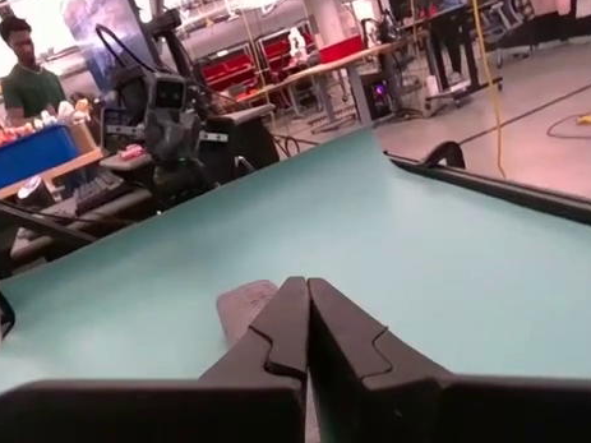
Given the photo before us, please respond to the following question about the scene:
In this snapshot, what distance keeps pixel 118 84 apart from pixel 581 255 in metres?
0.590

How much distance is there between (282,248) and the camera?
567mm

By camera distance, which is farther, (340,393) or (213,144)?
(213,144)

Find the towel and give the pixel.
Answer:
(244,309)

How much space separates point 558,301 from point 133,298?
0.503 meters

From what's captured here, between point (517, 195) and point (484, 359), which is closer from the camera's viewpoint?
point (484, 359)

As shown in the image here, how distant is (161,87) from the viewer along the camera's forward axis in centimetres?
56.7

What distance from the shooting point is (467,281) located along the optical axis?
1.232ft

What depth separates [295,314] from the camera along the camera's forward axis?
0.081m

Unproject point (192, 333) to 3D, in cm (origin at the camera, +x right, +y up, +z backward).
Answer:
(-11.4, -12.3, -44.2)

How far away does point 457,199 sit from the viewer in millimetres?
528

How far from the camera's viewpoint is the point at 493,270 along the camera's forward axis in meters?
0.379

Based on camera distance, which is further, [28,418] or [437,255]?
[437,255]

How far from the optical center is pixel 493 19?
4372 mm

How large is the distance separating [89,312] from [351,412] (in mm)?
610

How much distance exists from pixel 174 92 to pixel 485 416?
1.995 feet

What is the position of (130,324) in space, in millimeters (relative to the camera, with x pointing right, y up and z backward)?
(-208, -130, -502)

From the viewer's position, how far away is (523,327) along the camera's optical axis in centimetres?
30.7
